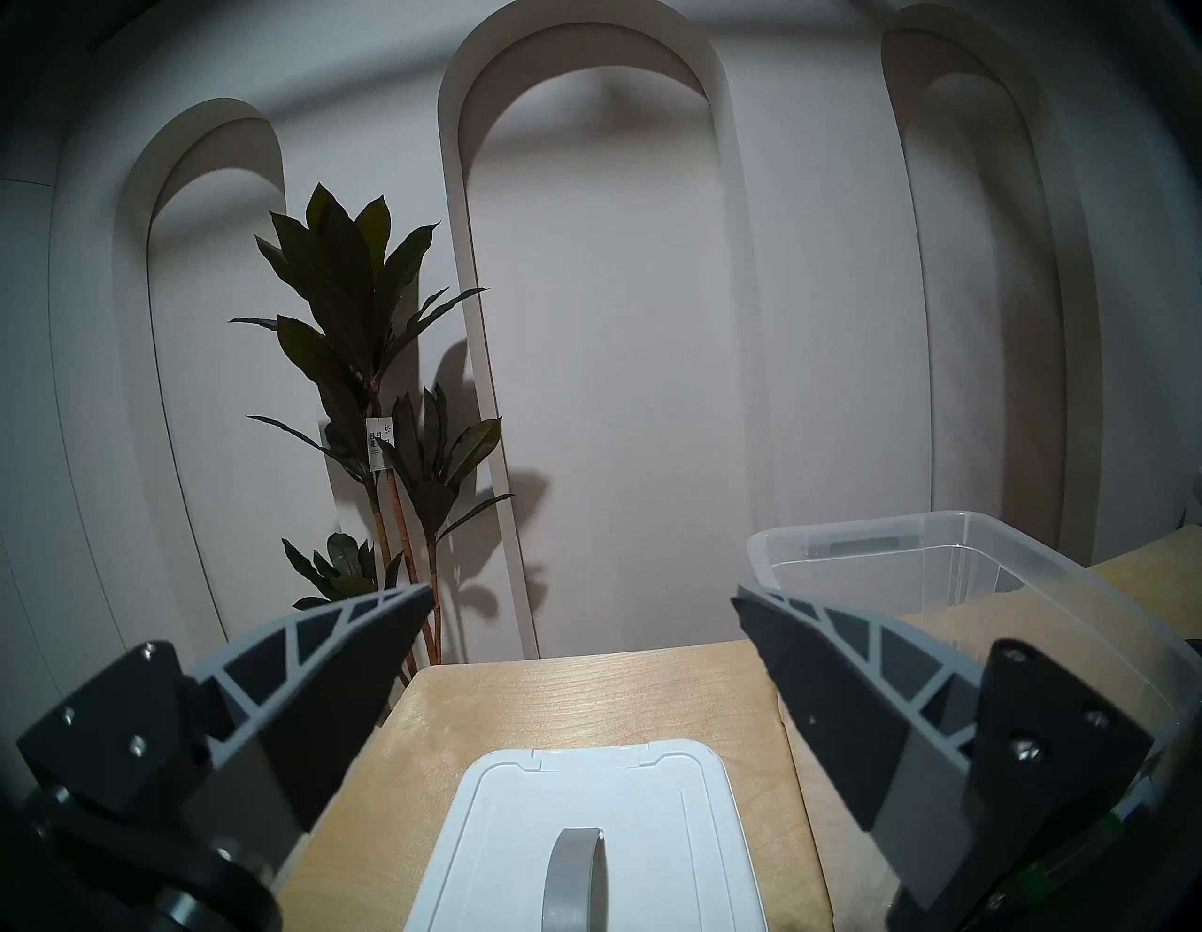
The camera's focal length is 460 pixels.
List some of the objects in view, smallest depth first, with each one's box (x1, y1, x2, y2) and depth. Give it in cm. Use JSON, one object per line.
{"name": "white plastic box", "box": [405, 739, 766, 932], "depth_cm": 25.8}
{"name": "green potted plant", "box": [231, 184, 509, 663], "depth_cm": 92.4}

